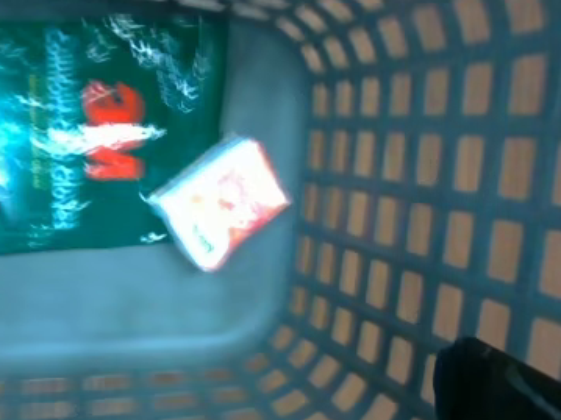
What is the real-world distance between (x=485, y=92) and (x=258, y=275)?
0.610ft

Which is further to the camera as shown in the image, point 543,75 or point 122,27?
point 122,27

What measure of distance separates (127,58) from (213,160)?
7.8 cm

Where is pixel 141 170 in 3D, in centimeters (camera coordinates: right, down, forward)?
(-8.4, -2.3, 29.6)

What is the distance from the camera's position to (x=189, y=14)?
0.293 metres

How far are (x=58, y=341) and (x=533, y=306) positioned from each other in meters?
0.254

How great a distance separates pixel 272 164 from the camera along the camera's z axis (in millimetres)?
345

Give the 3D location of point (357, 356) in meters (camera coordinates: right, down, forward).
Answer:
(0.042, 0.084, 0.304)

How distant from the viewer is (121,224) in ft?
0.979

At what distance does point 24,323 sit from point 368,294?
8.10 inches

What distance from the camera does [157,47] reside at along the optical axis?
11.27 inches

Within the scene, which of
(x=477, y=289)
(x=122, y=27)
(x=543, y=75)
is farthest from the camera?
(x=122, y=27)

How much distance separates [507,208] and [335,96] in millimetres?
128

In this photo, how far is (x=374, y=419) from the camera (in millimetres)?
275

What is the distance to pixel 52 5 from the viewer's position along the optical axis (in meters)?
0.258

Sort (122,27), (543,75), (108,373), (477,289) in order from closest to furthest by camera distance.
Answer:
(543,75) → (477,289) → (122,27) → (108,373)

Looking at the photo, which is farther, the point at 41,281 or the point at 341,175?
the point at 341,175

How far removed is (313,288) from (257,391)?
0.246 feet

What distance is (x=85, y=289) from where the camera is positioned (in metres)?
0.303

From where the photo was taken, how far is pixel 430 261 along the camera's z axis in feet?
0.904

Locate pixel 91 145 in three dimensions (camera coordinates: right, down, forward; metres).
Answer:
(-0.109, -0.037, 0.279)

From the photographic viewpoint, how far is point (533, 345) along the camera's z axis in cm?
23.1

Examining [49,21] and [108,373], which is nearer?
[49,21]
